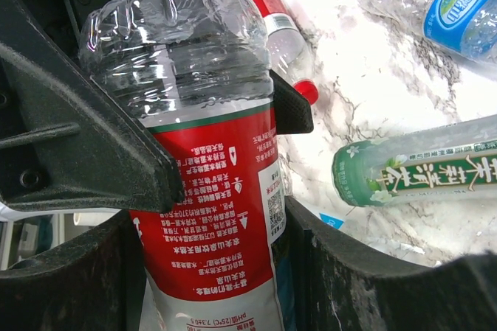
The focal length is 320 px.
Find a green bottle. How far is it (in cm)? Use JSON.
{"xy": [474, 158], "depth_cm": 22.6}
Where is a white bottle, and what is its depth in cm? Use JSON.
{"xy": [289, 51], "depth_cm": 41.9}
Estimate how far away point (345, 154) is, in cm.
30.6
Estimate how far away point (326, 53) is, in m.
0.426
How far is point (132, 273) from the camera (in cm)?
11.1
